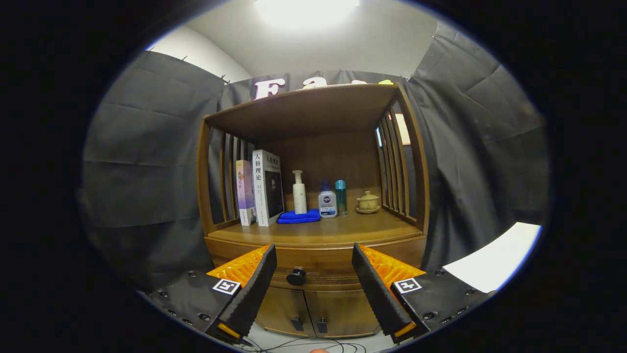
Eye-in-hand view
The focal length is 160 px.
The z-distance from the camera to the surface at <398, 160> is 42 centimeters.
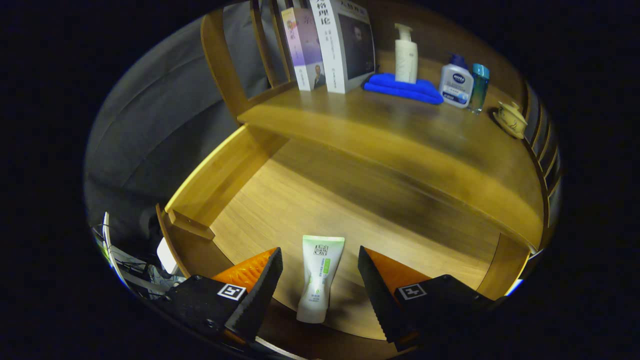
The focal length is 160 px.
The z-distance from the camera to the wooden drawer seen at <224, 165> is 24 centimeters.
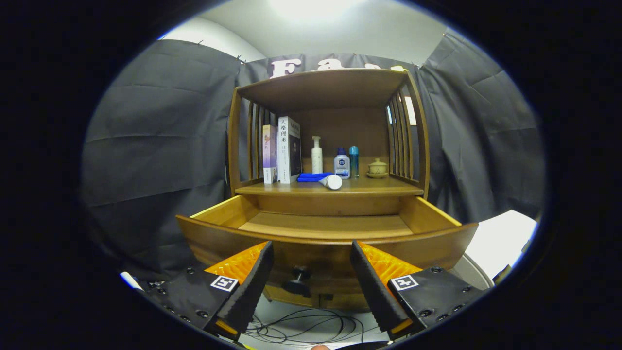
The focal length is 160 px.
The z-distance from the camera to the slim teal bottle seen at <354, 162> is 61 centimeters.
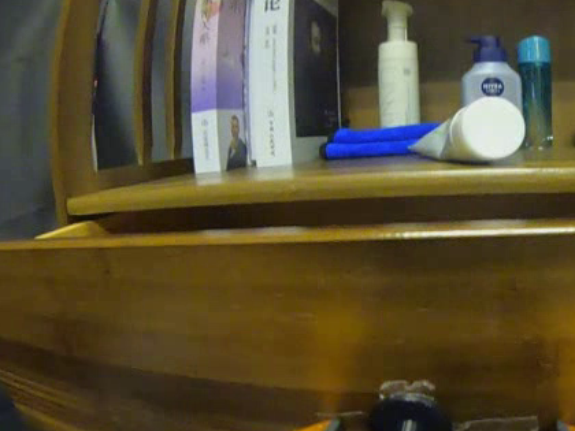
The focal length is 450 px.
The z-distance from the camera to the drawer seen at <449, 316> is 13 centimeters.
